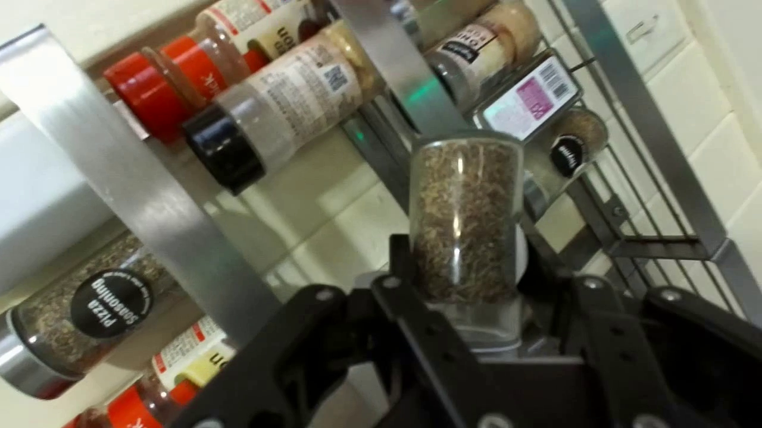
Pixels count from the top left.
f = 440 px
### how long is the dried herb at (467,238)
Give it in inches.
Approx. 2.2 inches.

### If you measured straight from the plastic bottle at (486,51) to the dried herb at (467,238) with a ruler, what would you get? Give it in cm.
Approx. 17.3 centimeters.

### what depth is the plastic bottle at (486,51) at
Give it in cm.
Approx. 27.6 centimeters.

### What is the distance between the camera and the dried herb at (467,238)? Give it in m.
Approx. 0.149 meters.

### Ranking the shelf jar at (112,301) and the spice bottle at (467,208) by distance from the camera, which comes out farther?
The shelf jar.

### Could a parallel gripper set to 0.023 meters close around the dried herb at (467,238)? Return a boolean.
False

